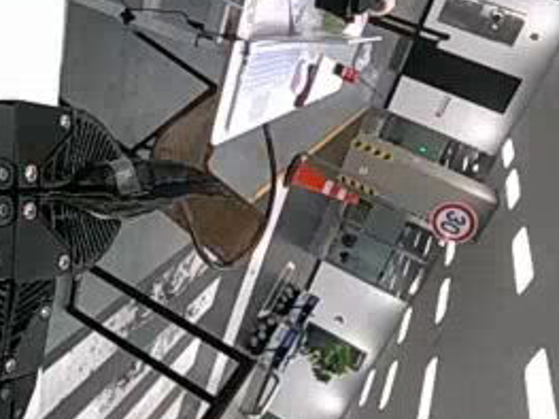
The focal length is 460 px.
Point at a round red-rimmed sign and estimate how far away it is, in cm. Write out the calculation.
Position in the image: (455, 220)
Edges: (454, 203), (454, 241)
Size in the image = 241 − 203 = 38 px
Physical size ≈ 41.2 cm
Distance from the camera = focal length × physical size ÷ size in the image = 460 × 41.2 ÷ 38 = 498.7 cm
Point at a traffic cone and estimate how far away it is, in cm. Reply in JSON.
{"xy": [311, 179], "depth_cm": 497.6}
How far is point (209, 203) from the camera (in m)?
1.853
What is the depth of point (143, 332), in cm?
322.9
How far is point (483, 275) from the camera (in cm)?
610.7
